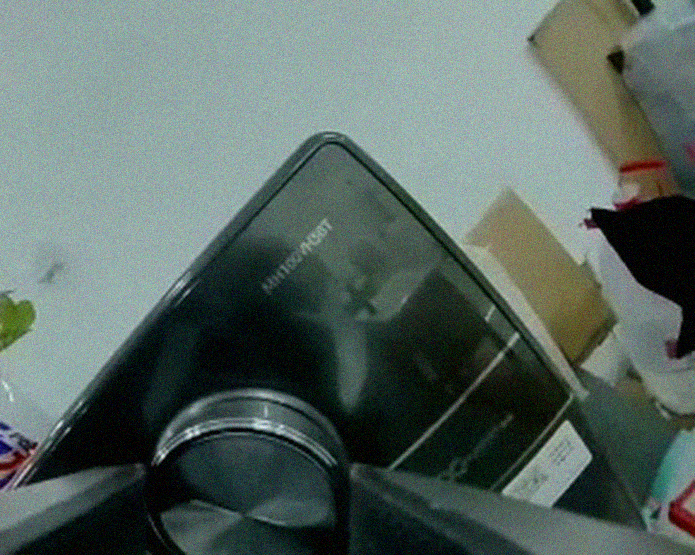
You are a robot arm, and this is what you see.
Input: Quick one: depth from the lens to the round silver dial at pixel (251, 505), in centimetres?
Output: Along the camera's viewing axis, the round silver dial at pixel (251, 505) is 8.8 centimetres out.
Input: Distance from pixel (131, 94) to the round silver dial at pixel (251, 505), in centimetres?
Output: A string stretched from the round silver dial at pixel (251, 505) to pixel (131, 94) would measure 97.8 centimetres.
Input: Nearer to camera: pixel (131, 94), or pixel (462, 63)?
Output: Comparing pixel (131, 94) and pixel (462, 63), the smaller distance from the camera belongs to pixel (131, 94).
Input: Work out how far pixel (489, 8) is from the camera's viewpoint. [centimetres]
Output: Along the camera's viewing axis, pixel (489, 8) is 89.2 centimetres out.
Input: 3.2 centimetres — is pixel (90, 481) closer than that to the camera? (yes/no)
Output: No
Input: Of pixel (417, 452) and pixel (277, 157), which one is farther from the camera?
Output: Seen from the camera, of pixel (277, 157) and pixel (417, 452) the further one is pixel (277, 157).
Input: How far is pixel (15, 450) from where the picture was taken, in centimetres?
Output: The distance from the camera to pixel (15, 450) is 23.6 centimetres.
